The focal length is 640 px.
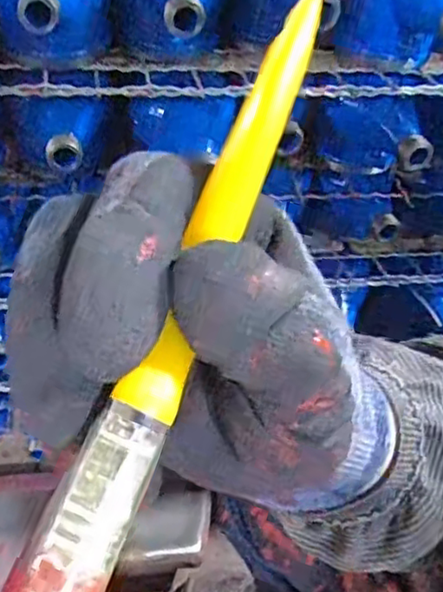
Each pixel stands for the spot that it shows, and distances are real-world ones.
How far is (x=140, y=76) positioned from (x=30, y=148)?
10.8cm

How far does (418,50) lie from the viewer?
1.554 feet

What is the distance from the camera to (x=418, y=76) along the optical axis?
498mm

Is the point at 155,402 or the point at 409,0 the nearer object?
the point at 155,402

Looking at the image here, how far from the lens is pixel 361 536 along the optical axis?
268 millimetres

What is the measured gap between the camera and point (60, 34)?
42.3cm

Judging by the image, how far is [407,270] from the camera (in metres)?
0.62

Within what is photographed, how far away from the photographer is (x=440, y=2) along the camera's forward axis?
0.43 m

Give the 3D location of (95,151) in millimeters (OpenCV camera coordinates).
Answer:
(-101, -115, 502)

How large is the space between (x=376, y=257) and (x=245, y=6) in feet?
0.94

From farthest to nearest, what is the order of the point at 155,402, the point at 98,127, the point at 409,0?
the point at 98,127 → the point at 409,0 → the point at 155,402

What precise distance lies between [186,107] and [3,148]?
15.0 centimetres

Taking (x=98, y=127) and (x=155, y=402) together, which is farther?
(x=98, y=127)

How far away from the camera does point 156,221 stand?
0.13 m

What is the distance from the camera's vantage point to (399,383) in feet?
0.88

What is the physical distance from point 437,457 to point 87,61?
1.127 ft

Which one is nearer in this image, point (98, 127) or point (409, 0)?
point (409, 0)

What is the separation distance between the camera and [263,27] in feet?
1.52

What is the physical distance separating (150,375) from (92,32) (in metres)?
0.38

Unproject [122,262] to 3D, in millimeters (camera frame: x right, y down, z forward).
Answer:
(-19, -6, 122)

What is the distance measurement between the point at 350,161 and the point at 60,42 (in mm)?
262

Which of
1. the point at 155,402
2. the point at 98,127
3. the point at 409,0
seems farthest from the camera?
the point at 98,127

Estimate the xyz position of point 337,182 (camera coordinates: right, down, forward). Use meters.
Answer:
(0.104, -0.103, 0.583)
